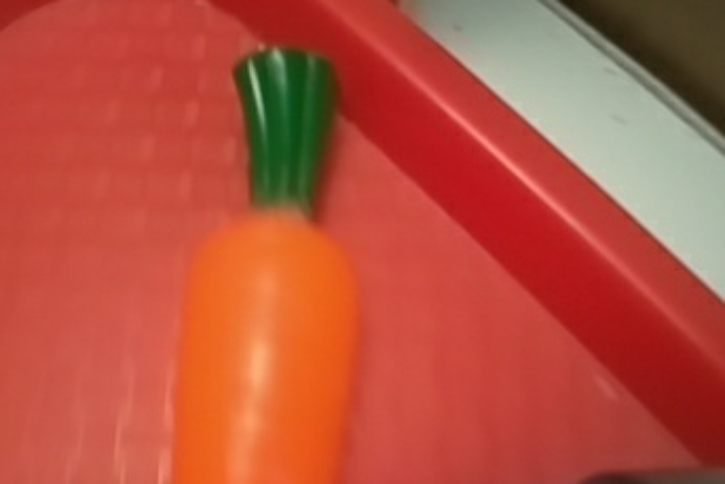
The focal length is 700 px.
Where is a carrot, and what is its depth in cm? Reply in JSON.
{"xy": [273, 305], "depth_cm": 10.9}
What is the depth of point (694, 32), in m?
0.139
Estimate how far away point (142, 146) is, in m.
0.141
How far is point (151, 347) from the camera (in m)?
0.130
